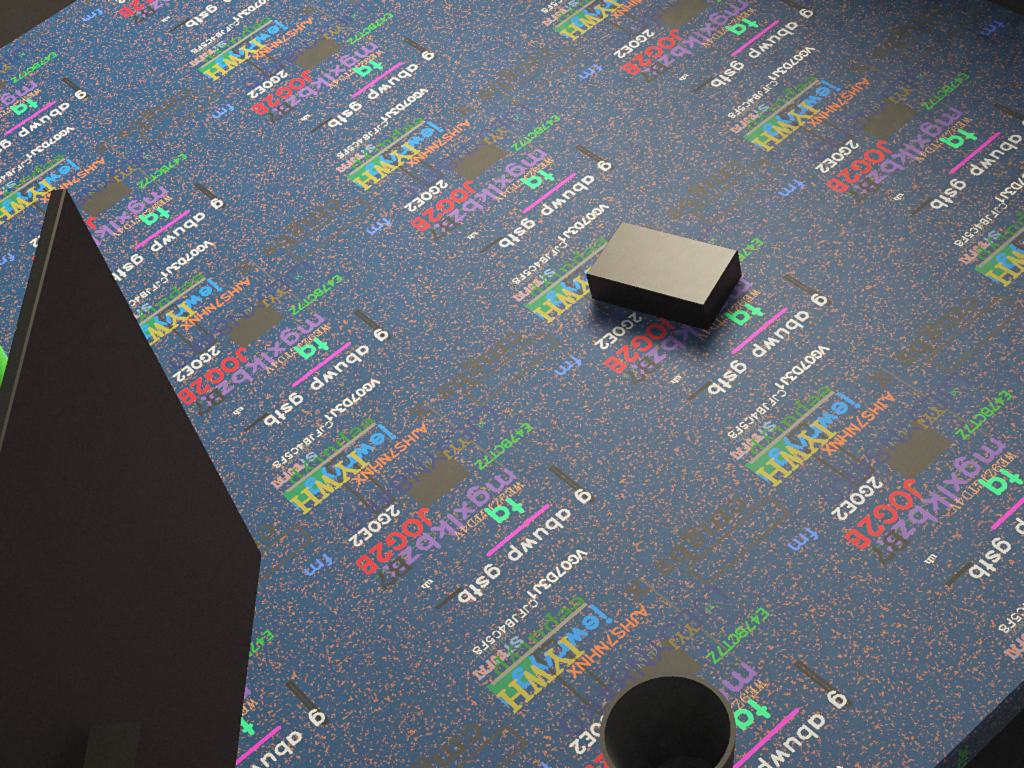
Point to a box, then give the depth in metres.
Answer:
(664, 275), 1.288 metres

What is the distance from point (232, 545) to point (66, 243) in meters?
0.257

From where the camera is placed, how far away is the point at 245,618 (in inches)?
42.04

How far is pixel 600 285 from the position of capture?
1307 mm

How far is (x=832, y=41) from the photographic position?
57.52 inches

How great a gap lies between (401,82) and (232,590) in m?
0.626

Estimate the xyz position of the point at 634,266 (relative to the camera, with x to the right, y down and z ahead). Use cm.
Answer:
(9.0, -8.6, 130.0)

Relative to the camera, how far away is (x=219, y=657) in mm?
1014

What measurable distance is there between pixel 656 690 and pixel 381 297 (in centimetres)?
46.4

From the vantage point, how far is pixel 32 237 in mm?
1505

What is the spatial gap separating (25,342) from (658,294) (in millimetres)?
572

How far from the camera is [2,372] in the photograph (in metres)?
1.333

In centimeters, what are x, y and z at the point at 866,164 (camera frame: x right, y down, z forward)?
(27.1, -16.8, 136.0)

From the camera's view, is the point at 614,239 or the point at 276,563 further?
the point at 614,239

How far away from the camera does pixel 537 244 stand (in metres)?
1.376

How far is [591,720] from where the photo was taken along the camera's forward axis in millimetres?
1094

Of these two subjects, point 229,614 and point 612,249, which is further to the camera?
point 612,249

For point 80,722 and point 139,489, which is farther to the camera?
point 139,489
